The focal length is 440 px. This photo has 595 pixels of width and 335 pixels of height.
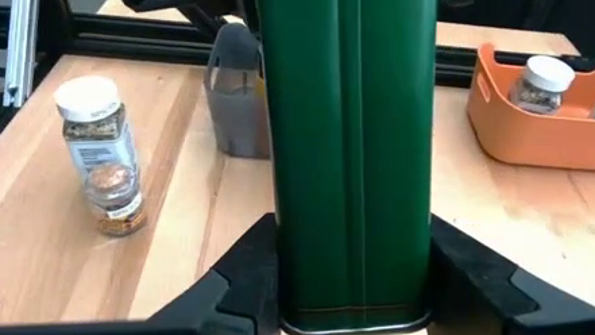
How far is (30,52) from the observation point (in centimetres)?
49.1

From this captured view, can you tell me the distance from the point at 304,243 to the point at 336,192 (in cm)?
1.2

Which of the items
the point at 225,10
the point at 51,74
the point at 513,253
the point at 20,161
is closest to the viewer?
the point at 225,10

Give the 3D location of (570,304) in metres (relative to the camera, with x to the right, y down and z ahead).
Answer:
(0.040, 0.020, 0.062)

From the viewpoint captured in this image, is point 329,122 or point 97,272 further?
point 97,272

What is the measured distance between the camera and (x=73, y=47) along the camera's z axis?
1.820ft

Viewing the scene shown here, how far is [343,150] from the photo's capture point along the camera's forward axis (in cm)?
7.9

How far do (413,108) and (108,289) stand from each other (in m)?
0.327

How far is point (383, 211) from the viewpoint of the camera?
82 mm

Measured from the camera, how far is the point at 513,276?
0.233ft

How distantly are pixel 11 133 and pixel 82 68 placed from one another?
0.128 m

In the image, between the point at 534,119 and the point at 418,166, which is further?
the point at 534,119

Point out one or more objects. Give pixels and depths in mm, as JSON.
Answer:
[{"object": "green rectangular spice tin", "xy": [351, 114], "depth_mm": 77}]

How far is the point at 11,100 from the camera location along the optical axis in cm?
48.2

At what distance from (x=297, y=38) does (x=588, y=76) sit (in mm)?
587

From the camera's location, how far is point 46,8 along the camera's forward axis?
512mm

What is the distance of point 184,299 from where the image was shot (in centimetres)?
6.6

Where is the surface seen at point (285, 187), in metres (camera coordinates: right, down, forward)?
(-0.002, 0.004, 0.083)
